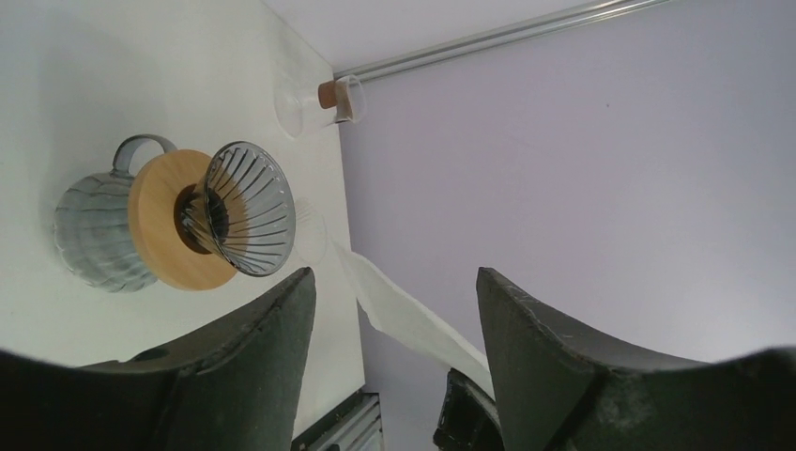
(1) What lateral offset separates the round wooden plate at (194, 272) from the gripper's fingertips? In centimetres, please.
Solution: Left by 16.5 cm.
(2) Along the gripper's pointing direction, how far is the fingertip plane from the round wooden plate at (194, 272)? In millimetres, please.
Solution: ~99 mm.
